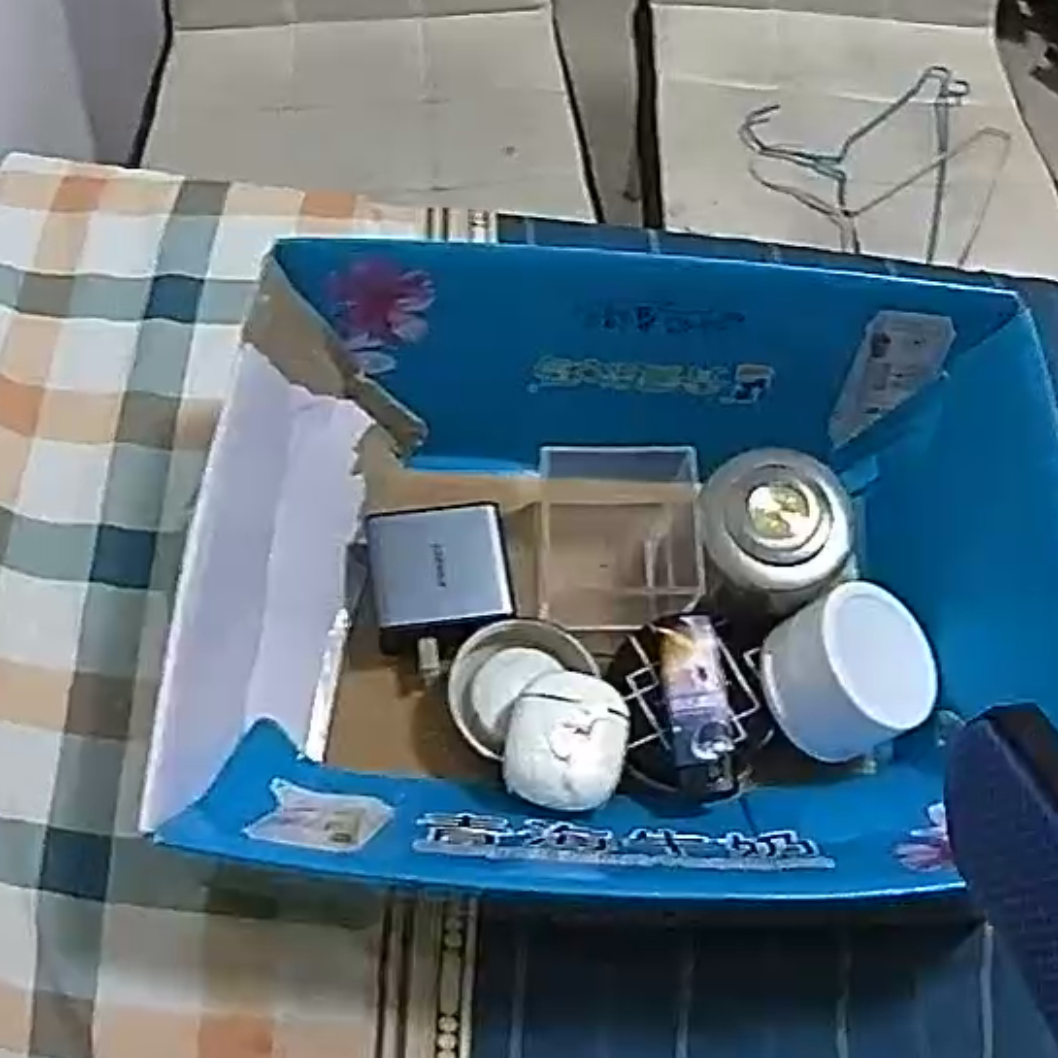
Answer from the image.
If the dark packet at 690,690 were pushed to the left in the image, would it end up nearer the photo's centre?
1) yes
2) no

1) yes

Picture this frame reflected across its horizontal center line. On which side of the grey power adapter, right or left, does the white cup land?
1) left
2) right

2) right

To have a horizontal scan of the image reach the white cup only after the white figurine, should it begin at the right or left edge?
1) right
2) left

2) left

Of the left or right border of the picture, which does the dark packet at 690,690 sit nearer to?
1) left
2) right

2) right

